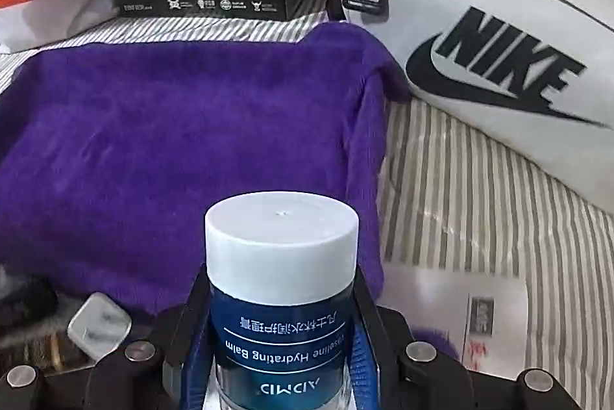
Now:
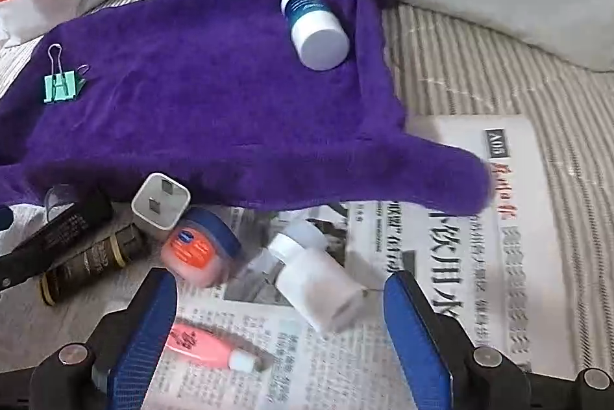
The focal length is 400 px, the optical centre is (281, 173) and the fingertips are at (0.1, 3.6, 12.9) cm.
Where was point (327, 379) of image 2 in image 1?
out of view
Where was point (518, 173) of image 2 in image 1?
[495, 360]
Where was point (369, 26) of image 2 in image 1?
[369, 140]
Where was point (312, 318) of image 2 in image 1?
out of view
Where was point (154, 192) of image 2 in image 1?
[92, 318]
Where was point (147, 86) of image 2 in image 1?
[115, 151]
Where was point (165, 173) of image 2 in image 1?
[108, 293]
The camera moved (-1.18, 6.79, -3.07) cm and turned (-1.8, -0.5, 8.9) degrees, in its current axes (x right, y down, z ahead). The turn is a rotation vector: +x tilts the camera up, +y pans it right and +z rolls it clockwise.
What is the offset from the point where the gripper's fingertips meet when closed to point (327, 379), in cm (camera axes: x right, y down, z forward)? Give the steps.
In image 1: out of view, so can't triangulate
Depth by eye ≈ 16.1 cm
Right of the camera ≈ 2.1 cm
Down from the camera ≈ 9.2 cm
Offset = (right, down, depth) − fingertips = (2.1, 9.2, 16.1) − (0.1, 3.6, 12.9) = (2.0, 5.6, 3.2) cm
If I closed now, would that point be between the fingertips? no
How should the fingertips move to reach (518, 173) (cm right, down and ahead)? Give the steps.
In image 1: (495, 360)
Lens distortion: too large to triangulate
Depth by eye ≈ 19.6 cm
Right of the camera ≈ 13.3 cm
Down from the camera ≈ 0.0 cm
Offset = (right, down, depth) − fingertips = (13.3, 0.0, 19.6) − (0.1, 3.6, 12.9) = (13.2, -3.6, 6.7) cm
If I closed now, would that point be between the fingertips? no
